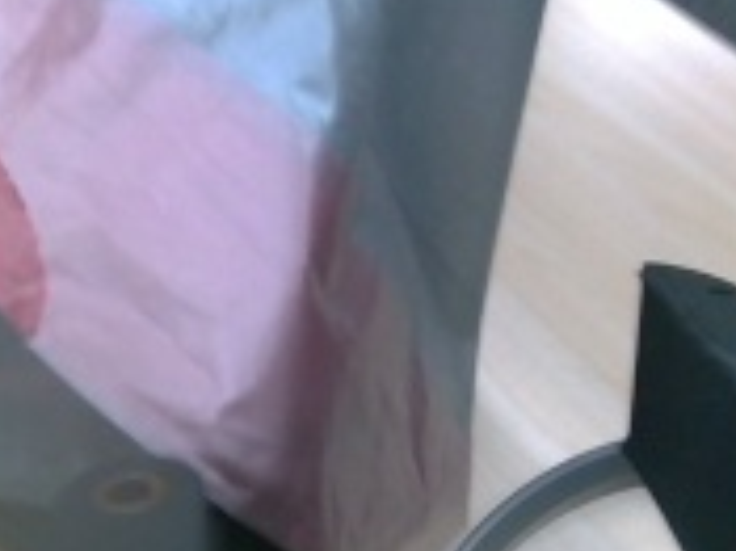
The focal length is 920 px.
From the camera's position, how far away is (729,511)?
3.15 inches

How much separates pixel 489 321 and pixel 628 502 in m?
0.096

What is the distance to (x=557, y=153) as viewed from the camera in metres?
0.449

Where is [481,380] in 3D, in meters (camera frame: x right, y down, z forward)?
(0.048, 0.044, 0.382)

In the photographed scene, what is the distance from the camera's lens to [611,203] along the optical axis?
0.430 meters

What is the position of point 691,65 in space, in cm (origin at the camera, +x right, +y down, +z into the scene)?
(17.3, -11.2, 47.9)

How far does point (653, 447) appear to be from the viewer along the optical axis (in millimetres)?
99

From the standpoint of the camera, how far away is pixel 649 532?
1.127ft

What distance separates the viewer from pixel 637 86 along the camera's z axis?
1.548ft

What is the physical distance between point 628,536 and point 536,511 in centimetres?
3.6

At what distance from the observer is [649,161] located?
44.3 centimetres

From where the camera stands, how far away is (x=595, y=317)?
0.397 metres

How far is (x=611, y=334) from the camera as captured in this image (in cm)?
39.2

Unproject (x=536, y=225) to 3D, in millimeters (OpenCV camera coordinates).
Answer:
(79, -24, 426)
